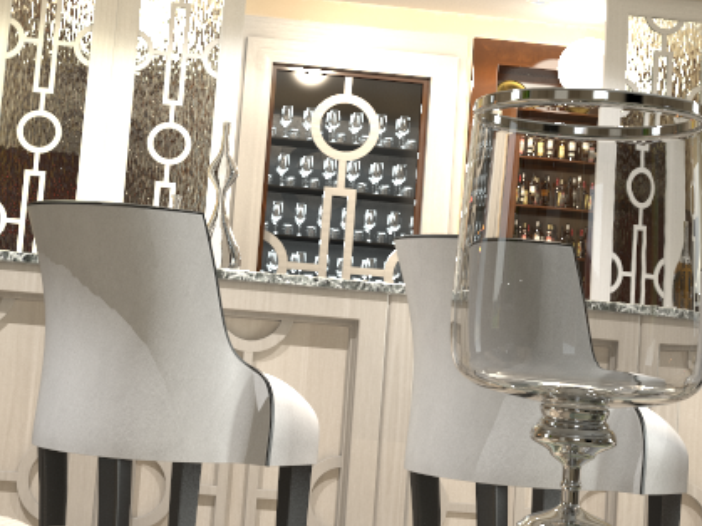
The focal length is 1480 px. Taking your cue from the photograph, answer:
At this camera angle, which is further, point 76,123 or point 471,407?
point 76,123

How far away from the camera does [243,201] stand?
6.08m

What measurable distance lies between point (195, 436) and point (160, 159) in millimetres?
2230

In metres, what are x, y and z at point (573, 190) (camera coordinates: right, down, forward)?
(0.20, -0.07, 1.38)

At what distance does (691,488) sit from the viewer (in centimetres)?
320

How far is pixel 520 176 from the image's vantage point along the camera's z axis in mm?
1405

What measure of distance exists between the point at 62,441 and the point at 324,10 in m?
4.03

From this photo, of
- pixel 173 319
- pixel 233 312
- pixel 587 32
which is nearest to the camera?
pixel 173 319

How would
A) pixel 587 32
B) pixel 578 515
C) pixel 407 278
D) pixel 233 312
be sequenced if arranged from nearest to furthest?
pixel 578 515, pixel 407 278, pixel 233 312, pixel 587 32

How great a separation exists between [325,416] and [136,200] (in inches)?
65.1

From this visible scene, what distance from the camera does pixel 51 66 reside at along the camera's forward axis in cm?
451

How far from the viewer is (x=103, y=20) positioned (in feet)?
14.9

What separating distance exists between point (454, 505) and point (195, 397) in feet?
2.87

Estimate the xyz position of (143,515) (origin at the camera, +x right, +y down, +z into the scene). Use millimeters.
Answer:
(-420, 507, 3021)

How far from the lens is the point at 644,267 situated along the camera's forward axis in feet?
4.53

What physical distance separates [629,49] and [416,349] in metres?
2.44

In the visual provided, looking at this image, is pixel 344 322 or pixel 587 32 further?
pixel 587 32

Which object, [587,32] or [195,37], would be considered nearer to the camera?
[195,37]

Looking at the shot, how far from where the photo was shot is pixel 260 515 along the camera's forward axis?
306 cm

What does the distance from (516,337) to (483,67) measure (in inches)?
196

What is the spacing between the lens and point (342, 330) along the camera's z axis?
10.2 ft

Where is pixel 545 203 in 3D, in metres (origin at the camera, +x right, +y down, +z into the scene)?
(0.18, -0.06, 1.39)

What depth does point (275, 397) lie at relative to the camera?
250 centimetres
